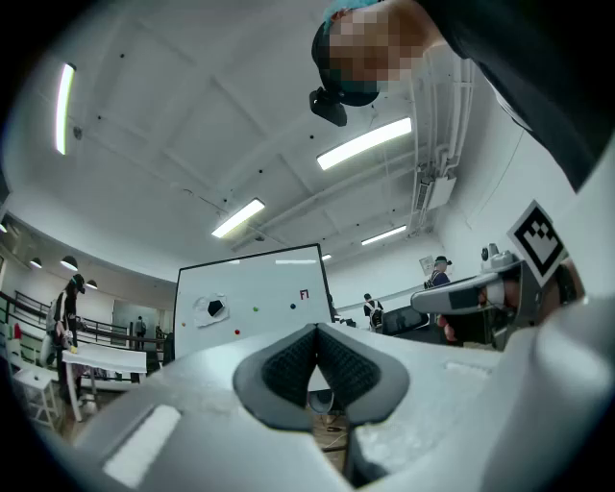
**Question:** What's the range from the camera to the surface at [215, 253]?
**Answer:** I'd estimate 3.81 meters.

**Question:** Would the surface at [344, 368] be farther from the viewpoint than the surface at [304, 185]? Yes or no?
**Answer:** no

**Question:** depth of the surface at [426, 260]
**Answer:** Its depth is about 3.88 meters.

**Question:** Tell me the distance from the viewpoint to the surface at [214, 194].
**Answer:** 2.65 meters from the camera.

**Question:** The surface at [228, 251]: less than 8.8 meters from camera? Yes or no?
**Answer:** yes

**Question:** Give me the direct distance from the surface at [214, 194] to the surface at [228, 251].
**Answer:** Roughly 1.95 meters.

